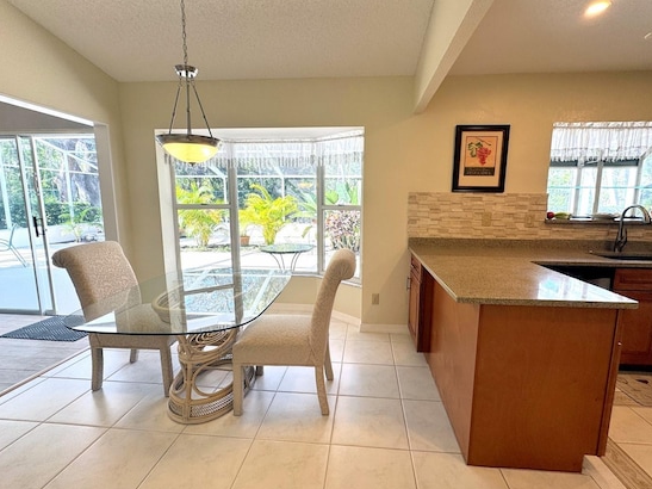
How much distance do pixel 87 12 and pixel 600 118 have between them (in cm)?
396

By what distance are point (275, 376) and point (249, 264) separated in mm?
1736

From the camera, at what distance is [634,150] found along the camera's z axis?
2547mm

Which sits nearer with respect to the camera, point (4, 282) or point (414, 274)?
point (414, 274)

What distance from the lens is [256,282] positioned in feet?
7.68

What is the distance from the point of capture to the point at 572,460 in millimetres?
1365

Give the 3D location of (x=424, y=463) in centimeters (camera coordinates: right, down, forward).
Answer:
(49, 106, 146)

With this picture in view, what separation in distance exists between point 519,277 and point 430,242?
1156 mm

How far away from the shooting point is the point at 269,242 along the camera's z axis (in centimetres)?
359

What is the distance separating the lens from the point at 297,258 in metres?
3.63

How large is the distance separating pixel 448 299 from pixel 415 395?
2.31 ft

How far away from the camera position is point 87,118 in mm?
2701

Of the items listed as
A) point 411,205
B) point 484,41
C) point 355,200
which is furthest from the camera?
point 355,200

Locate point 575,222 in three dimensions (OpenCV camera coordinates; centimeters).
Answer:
(219, -19, 256)

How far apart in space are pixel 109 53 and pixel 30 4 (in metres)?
0.50

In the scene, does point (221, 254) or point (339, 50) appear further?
point (221, 254)

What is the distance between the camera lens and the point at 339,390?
2.06 metres

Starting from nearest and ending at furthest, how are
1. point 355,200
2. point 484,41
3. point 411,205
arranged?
point 484,41
point 411,205
point 355,200

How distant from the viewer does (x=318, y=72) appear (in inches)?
105

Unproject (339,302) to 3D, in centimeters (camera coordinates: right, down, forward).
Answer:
(16, 64, 336)

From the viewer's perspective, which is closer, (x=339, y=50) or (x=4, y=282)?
(x=339, y=50)

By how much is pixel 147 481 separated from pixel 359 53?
2.97 metres

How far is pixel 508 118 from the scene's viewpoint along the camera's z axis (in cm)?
254
